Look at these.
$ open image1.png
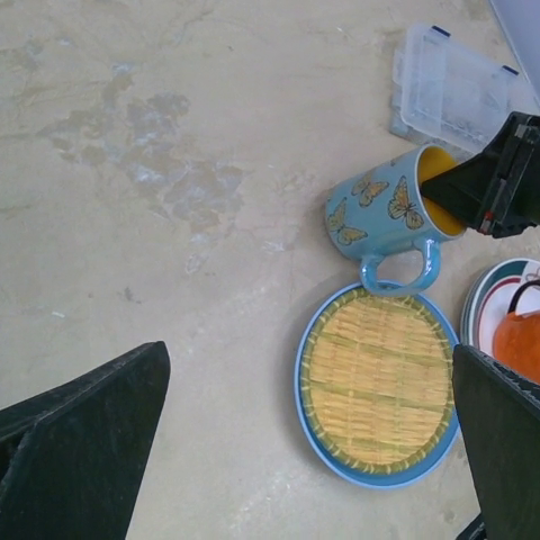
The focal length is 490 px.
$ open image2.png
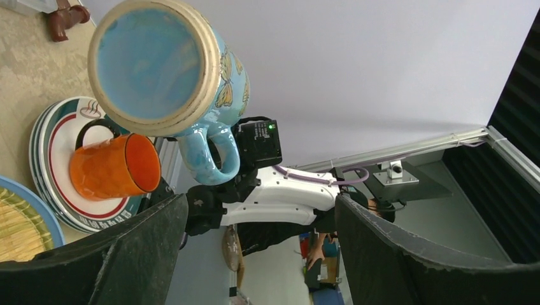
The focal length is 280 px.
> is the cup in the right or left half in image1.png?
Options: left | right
right
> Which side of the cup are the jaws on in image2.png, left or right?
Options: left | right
right
